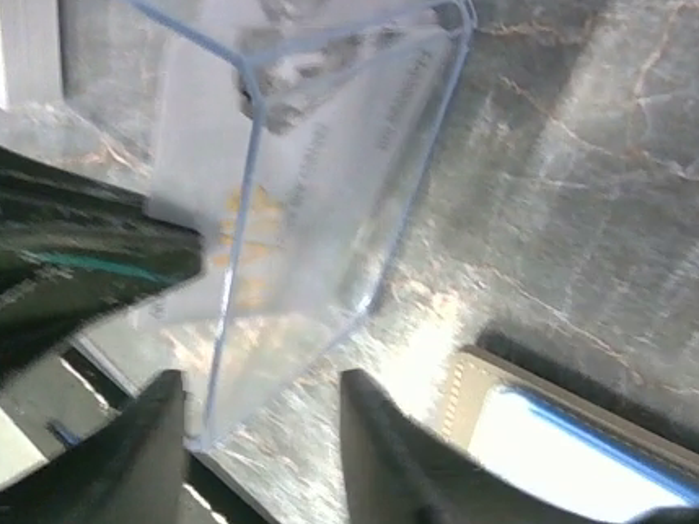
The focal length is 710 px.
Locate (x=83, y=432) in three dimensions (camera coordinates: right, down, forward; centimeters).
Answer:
(-14.5, 9.3, 36.6)

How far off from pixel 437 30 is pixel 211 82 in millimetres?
73

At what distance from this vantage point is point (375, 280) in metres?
0.187

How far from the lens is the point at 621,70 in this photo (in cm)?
13.0

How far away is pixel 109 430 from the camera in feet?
0.334

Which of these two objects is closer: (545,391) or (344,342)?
(545,391)

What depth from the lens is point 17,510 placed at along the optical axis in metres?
0.071

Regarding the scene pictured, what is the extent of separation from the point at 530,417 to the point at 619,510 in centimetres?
2.6

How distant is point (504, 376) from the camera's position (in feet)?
0.546

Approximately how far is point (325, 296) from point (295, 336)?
0.058ft

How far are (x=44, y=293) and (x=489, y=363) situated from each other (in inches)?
3.96

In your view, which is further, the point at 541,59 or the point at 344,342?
the point at 344,342

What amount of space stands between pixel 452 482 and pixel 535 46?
8.6 centimetres

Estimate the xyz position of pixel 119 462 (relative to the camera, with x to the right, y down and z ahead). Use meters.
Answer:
(-0.031, 0.027, 0.089)

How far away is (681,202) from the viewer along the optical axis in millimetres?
132

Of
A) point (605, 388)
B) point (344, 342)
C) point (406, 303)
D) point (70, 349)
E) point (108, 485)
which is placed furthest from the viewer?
point (70, 349)

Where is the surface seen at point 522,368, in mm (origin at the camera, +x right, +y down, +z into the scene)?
(40, 25, 169)

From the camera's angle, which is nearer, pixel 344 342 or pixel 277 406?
pixel 344 342

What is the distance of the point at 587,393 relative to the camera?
16.0 centimetres

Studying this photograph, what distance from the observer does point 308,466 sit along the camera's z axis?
0.796 ft

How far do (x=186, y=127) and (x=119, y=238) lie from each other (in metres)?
0.084

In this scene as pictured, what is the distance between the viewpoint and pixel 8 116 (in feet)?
0.915

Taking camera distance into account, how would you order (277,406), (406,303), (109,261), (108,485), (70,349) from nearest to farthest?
(108,485) < (109,261) < (406,303) < (277,406) < (70,349)
